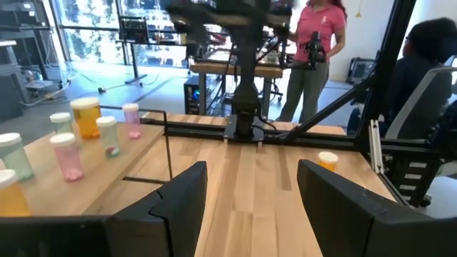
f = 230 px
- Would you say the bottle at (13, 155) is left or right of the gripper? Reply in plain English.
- That's left.
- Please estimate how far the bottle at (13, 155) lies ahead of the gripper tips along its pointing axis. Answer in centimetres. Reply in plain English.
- 16.5 cm.
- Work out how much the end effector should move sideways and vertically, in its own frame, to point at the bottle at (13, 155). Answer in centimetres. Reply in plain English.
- Shift 28.7 cm left and 7.4 cm down.
